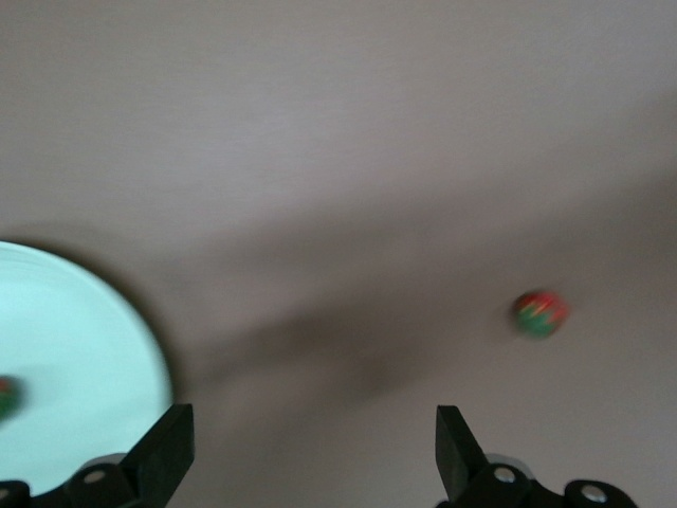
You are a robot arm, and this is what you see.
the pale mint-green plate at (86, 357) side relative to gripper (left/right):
left
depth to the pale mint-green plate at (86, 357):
26.1 centimetres
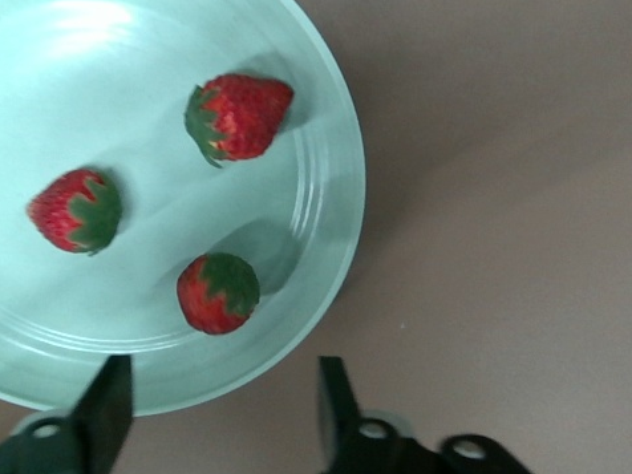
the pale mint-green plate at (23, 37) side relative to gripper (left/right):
left
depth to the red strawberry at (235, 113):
16.3 centimetres
